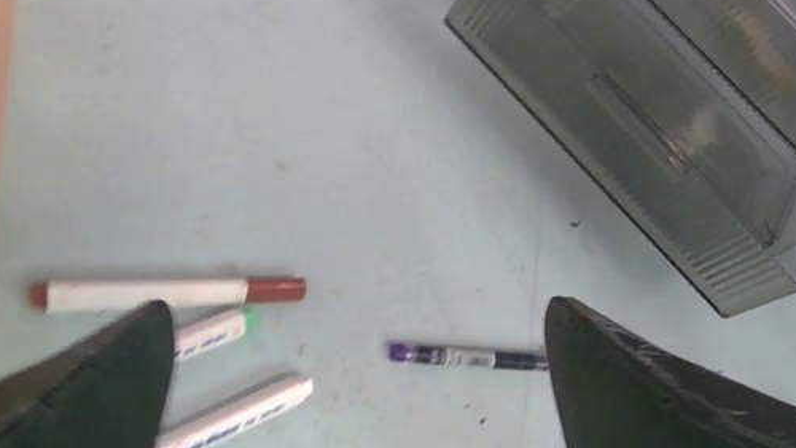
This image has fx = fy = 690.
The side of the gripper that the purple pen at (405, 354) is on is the right.
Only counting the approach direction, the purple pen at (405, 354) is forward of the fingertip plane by 9.2 centimetres.
